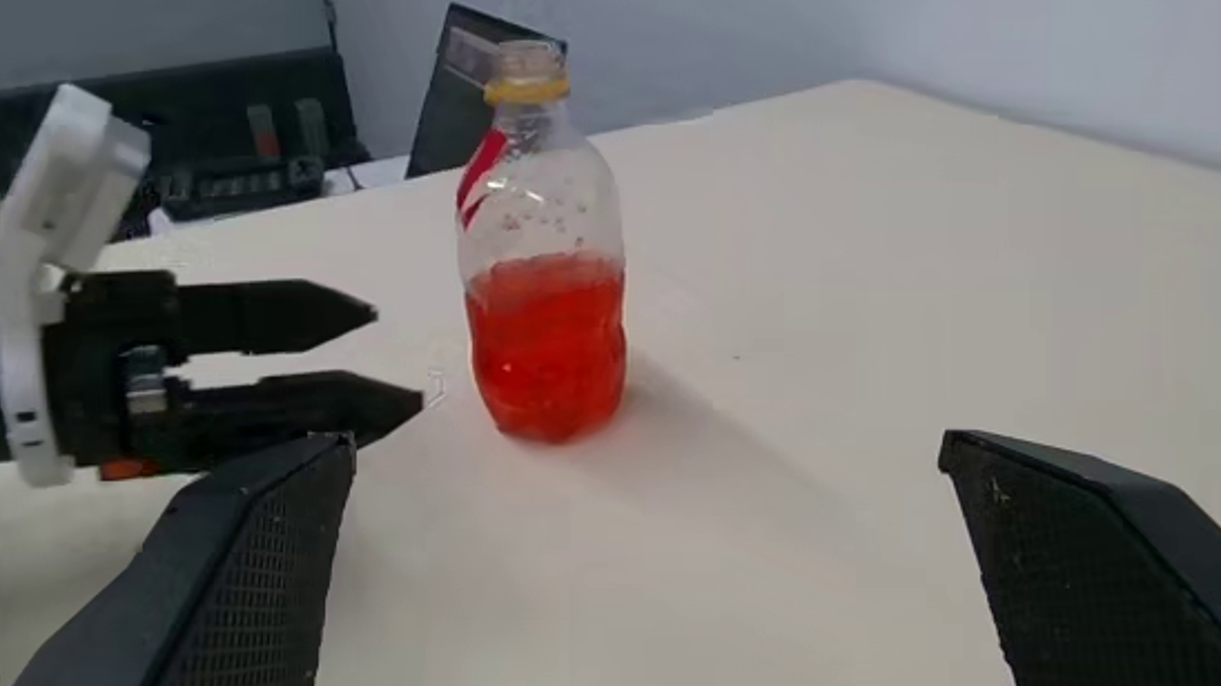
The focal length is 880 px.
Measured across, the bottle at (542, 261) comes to 6.6 centimeters.
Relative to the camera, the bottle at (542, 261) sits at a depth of 34.7 centimeters.
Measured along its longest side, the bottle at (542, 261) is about 16.7 centimeters.
